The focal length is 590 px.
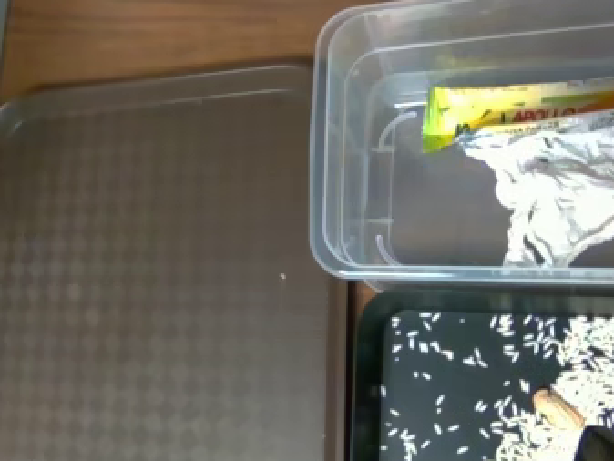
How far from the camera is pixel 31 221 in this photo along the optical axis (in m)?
0.436

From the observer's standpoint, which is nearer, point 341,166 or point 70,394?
point 341,166

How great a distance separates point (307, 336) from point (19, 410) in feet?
0.724

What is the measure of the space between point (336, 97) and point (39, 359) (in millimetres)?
286

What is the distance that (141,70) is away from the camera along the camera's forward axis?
439 mm

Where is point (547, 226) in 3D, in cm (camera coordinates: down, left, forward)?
(-0.2, -13.0, 32.8)

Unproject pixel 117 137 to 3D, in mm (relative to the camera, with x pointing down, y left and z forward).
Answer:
(-68, 139, 430)

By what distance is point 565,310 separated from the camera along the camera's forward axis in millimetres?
333

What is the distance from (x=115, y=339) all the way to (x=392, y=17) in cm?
27.1

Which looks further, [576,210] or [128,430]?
[128,430]

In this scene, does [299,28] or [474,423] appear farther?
[299,28]

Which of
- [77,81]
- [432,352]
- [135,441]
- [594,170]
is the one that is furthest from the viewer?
[77,81]

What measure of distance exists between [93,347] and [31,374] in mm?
54

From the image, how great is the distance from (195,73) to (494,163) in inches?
8.49

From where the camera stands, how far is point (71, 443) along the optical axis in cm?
39.2

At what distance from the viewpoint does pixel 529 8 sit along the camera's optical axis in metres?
0.296

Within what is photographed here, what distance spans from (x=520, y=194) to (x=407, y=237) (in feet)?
0.222

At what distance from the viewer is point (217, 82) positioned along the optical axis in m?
0.413

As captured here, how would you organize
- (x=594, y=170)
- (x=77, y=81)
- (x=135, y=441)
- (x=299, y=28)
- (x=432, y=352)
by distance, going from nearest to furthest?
(x=594, y=170) < (x=432, y=352) < (x=135, y=441) < (x=299, y=28) < (x=77, y=81)

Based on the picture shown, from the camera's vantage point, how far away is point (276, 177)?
392 millimetres

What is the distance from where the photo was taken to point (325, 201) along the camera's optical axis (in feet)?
0.896

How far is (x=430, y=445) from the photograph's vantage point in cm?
33.8

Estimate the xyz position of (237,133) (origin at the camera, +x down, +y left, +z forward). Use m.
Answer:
(-0.065, 0.048, 0.405)
